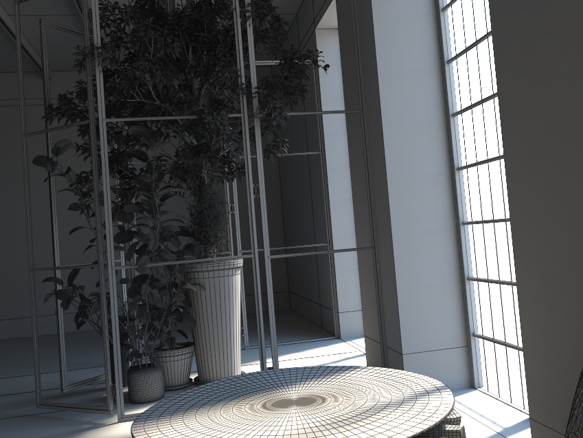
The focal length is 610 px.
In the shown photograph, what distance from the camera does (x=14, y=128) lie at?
10080 millimetres

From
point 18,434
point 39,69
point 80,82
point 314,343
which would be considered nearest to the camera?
point 18,434

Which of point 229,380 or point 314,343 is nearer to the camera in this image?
point 229,380

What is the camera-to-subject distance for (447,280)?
4.67m

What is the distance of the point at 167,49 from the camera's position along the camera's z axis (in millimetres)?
4908

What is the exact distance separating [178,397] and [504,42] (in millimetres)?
2664

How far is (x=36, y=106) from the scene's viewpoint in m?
10.2

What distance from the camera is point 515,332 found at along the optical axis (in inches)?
159

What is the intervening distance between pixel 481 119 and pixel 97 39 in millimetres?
2926

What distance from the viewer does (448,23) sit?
15.2 ft

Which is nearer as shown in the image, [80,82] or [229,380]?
[229,380]

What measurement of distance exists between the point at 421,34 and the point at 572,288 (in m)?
2.84

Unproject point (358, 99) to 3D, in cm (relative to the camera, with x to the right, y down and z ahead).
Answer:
(57, -103, 518)

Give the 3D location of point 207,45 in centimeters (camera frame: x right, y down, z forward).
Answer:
(-79, -163, 572)

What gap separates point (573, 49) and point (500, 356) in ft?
8.33

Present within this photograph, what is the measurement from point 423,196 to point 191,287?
208 centimetres

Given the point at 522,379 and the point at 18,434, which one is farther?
the point at 18,434

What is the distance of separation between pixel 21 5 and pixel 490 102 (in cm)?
599

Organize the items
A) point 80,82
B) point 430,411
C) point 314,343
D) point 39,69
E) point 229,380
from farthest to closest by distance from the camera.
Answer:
point 39,69
point 314,343
point 80,82
point 229,380
point 430,411

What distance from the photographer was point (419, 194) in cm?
466

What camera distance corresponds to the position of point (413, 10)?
15.5ft

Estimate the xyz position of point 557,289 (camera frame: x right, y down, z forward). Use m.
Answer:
(1.14, 0.30, 2.58)

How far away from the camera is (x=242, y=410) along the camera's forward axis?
10.7ft
